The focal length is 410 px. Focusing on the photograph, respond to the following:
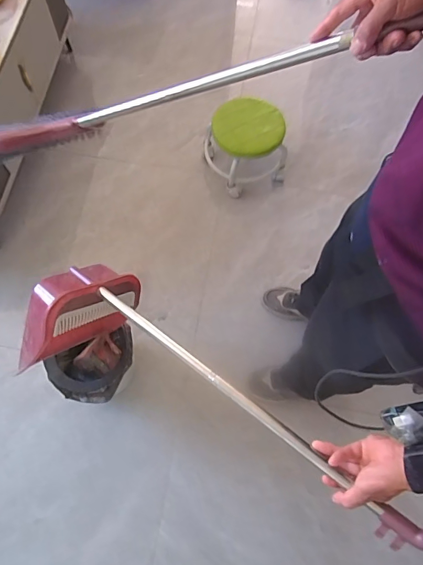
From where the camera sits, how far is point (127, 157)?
5.290 feet

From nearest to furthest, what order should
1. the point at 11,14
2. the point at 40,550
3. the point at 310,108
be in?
the point at 40,550, the point at 11,14, the point at 310,108

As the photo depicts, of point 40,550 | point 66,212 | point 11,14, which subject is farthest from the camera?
point 66,212

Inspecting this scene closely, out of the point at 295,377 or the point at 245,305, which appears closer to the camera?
the point at 295,377

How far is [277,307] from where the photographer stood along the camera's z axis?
140.5 cm

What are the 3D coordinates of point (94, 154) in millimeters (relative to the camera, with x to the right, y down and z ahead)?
(-480, -523, 1686)

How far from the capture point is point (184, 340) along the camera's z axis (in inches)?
53.19

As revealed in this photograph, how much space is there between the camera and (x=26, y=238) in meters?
1.50

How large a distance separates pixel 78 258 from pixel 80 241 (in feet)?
0.22

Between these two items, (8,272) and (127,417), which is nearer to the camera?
(127,417)

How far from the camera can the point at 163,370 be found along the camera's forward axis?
129.0 centimetres

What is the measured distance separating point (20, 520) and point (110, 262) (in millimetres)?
840

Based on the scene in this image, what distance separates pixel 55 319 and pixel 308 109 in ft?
4.98

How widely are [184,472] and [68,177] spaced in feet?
3.88

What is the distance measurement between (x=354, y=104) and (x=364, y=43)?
1484 millimetres

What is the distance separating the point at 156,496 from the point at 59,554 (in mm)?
307

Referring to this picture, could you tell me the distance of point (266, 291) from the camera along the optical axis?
145.8 cm

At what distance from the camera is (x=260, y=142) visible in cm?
146.0

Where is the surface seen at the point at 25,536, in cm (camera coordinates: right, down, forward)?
(-53.5, 73.1, 116.9)

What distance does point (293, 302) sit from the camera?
4.468ft

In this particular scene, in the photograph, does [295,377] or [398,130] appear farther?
[398,130]

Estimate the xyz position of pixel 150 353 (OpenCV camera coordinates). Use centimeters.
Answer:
(-19.8, 23.1, 132.3)

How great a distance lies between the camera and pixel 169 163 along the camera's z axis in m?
1.61
